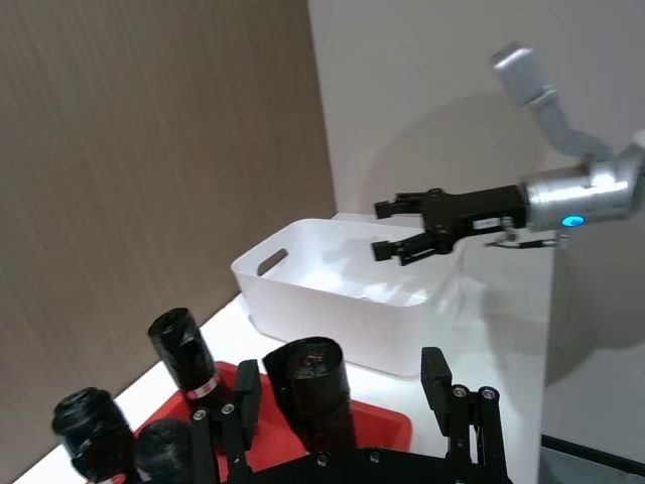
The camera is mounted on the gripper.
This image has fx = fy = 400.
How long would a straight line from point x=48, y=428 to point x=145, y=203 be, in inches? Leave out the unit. 11.4
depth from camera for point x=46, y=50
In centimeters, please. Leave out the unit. 42.2
